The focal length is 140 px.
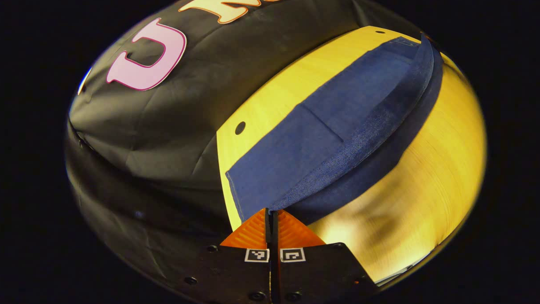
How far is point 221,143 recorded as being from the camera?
57.9 centimetres

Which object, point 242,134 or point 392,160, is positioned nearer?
point 392,160

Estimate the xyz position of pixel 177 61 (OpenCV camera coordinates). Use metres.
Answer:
(-0.312, -0.346, 0.303)

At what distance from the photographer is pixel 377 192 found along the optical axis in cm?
16.9

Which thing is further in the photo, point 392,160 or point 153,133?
point 153,133

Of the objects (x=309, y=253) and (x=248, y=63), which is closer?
(x=309, y=253)

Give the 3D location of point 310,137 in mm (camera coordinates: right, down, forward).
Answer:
(88, -37, 298)

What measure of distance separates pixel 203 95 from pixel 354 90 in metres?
0.512

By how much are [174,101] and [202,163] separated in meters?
0.412

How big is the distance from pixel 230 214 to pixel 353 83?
0.529 metres

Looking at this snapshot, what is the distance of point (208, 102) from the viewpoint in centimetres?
50.9

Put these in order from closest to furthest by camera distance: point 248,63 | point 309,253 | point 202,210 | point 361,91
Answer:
1. point 309,253
2. point 361,91
3. point 248,63
4. point 202,210

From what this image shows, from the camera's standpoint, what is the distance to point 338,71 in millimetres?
340

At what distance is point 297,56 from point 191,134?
2.052 ft

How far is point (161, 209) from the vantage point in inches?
18.23

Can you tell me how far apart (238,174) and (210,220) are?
16.17 inches

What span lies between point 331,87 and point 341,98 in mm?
59

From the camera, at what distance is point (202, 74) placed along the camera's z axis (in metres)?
0.397

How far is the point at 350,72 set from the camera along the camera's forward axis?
0.289 meters

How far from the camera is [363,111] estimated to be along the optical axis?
0.235m

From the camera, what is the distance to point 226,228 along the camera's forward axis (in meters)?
0.592

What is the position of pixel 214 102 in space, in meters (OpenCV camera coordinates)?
(-0.231, -0.233, 0.521)

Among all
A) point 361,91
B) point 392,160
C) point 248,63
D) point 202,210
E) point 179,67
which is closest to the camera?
point 392,160
